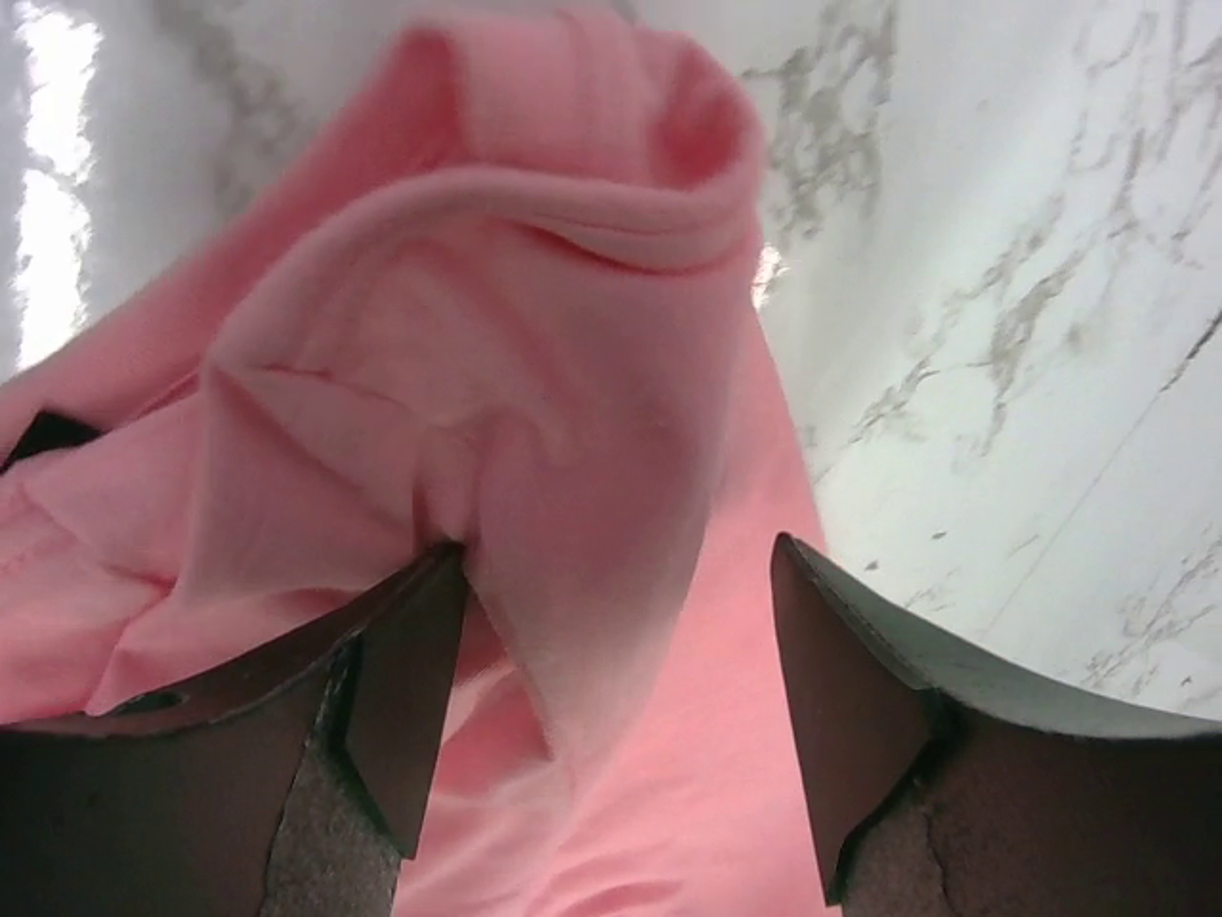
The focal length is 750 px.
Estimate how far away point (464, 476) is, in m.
0.134
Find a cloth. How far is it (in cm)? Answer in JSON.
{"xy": [575, 344], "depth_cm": 12.5}
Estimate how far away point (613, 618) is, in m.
0.150
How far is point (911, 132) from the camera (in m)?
0.139
